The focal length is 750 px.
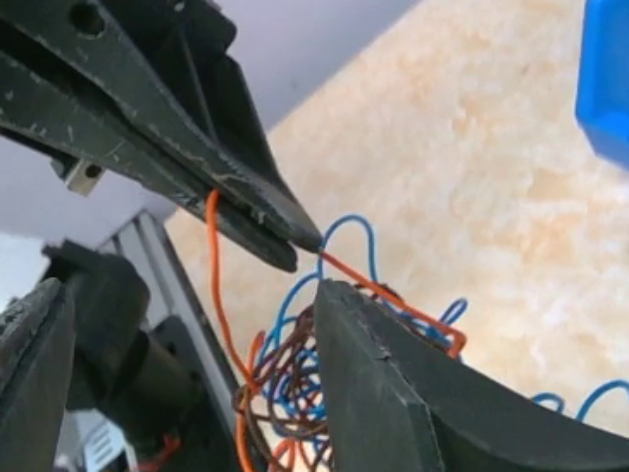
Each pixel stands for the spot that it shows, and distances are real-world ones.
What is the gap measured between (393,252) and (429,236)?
28 mm

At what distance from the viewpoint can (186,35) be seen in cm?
22.3

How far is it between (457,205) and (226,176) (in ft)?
1.194

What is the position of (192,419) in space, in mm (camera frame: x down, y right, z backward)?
(126, -86, -517)

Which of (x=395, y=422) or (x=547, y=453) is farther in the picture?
(x=395, y=422)

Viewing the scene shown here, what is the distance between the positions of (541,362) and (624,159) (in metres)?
0.120

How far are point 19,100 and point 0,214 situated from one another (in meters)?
0.618

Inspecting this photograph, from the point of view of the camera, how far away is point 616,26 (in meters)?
0.407

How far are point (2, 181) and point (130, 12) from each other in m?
0.590

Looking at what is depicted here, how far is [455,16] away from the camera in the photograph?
70.1 cm

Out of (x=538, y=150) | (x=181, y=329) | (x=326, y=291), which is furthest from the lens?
(x=181, y=329)

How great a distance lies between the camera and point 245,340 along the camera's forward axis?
561 millimetres

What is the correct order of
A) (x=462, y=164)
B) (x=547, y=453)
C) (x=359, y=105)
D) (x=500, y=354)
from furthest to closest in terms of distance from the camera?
(x=359, y=105), (x=462, y=164), (x=500, y=354), (x=547, y=453)

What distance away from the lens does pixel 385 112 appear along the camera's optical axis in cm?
65.9

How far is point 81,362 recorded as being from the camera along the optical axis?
0.448m

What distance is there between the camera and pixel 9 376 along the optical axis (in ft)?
0.318

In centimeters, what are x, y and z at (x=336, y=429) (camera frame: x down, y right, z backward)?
(3.3, 0.3, -13.0)

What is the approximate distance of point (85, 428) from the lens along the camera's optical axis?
0.594m

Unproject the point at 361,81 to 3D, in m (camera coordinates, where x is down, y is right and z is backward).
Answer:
(-0.148, 0.043, -0.720)

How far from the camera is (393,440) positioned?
3.70 inches

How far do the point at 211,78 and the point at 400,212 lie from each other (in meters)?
0.343

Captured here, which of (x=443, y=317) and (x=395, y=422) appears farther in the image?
(x=443, y=317)
